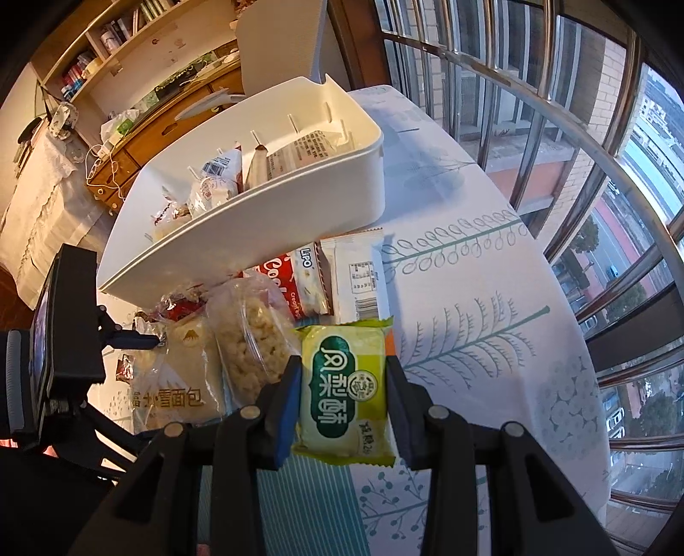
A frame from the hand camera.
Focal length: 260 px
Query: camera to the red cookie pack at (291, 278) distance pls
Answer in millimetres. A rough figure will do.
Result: ~209 millimetres
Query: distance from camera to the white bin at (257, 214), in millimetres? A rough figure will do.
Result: ~179 millimetres
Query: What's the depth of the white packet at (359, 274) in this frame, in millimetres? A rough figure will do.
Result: ~194 millimetres
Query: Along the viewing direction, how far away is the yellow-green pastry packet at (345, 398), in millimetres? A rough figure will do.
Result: ~103 millimetres
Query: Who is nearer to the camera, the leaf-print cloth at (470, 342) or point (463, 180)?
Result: the leaf-print cloth at (470, 342)
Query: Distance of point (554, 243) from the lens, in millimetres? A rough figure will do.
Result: ~297 millimetres
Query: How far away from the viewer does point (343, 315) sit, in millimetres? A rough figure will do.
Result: ~181 millimetres
